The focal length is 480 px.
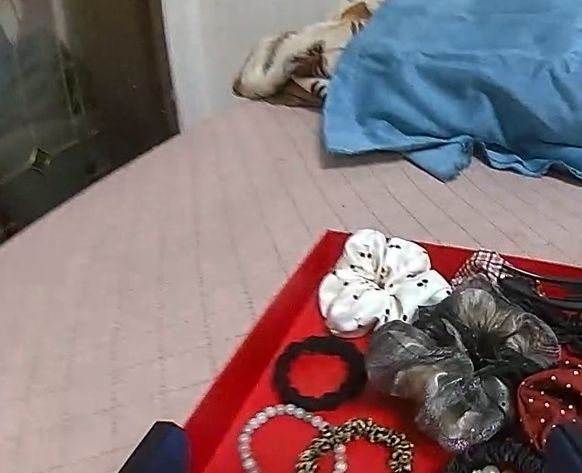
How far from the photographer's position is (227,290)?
368mm

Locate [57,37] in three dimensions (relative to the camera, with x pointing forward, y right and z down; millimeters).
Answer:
(870, -507, -430)

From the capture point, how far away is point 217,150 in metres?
0.675

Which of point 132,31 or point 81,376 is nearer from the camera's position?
point 81,376

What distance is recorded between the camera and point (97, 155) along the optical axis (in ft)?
3.393

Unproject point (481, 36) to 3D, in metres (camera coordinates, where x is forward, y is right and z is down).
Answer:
(0.597, 0.256, -0.291)

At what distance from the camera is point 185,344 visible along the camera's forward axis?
1.027 ft

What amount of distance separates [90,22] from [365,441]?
104.3 cm

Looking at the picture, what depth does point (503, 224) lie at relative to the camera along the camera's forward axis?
0.426m

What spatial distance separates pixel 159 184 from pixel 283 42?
40.6 centimetres

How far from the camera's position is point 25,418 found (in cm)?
26.4

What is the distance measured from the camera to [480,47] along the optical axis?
572mm

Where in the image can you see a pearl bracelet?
(257, 459)

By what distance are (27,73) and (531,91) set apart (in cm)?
90.2

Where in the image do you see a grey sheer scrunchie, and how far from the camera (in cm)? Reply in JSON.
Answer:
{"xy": [452, 373], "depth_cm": 20.2}

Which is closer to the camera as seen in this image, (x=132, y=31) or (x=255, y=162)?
(x=255, y=162)

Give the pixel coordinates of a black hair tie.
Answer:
(313, 371)

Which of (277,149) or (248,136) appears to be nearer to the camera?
(277,149)

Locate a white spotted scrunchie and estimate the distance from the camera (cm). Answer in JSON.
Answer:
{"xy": [382, 279], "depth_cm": 31.6}

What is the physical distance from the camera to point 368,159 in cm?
58.4

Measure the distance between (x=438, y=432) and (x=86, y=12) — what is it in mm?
1072
